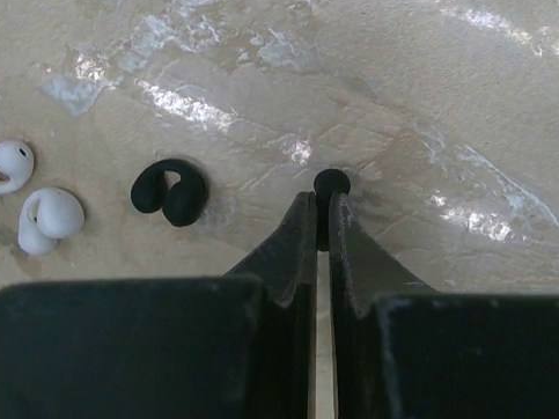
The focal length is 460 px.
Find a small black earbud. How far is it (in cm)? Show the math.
Location: (182, 204)
Opposite edges: (139, 176), (205, 204)
Size in the image = √((205 − 139)² + (204 − 176)²) = 72 px
Actual size ≈ 2.7 cm
Distance from the camera = focal length × actual size / size in the image = 460 × 2.7 / 72 = 17.2 cm
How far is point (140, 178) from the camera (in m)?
0.164
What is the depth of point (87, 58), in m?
0.164
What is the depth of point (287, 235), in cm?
10.3
